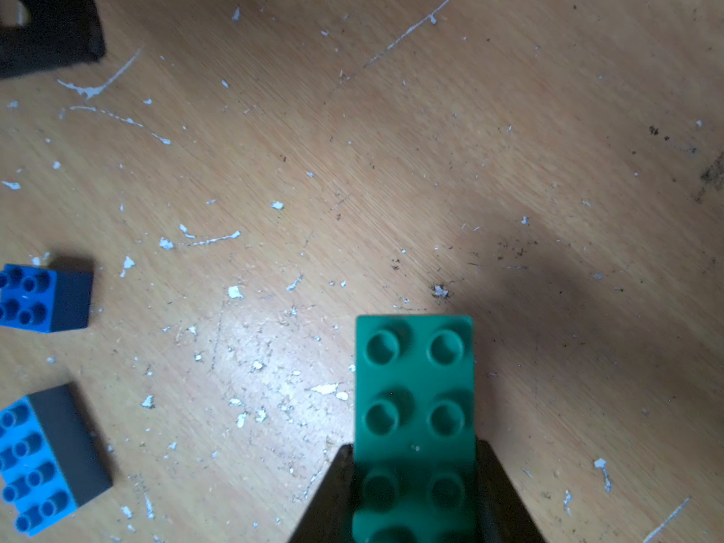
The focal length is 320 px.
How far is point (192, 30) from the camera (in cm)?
18.5
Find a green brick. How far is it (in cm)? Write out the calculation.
Position in the image: (414, 446)
Edges: (355, 441), (474, 440)
Apparent size = sqrt((474 - 355)^2 + (441 - 440)^2) = 119 px
Physical size: about 3.0 cm
Distance = focal length * physical size / apparent size = 320 * 3.0 / 119 = 8.1 cm
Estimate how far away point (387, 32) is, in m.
0.176
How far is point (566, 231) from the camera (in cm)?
16.7
